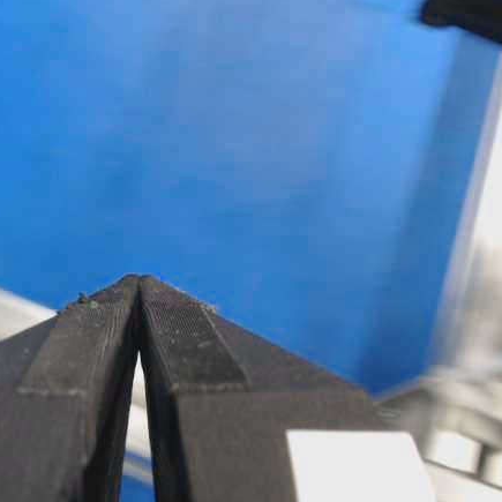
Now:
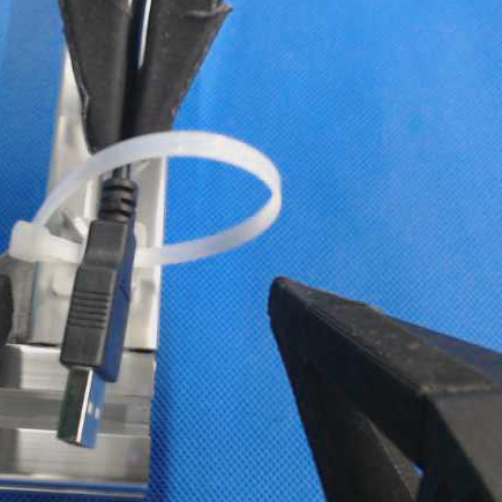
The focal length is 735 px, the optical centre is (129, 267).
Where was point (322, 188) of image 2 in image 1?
out of view
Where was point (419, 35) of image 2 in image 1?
out of view
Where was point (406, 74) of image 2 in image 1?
out of view
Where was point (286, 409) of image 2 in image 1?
out of view
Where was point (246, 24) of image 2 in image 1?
out of view
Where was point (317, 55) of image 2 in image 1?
out of view
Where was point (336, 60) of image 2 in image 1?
out of view
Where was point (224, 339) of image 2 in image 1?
out of view
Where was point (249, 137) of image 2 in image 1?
out of view
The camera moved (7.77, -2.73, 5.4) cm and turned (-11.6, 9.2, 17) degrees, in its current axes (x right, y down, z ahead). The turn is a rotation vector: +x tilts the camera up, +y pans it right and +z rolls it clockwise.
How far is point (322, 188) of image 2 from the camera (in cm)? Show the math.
In image 1: out of view, so can't triangulate
Depth by eye ≈ 21.2 cm
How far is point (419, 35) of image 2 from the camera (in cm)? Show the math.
In image 1: out of view, so can't triangulate
Depth by eye ≈ 23.7 cm
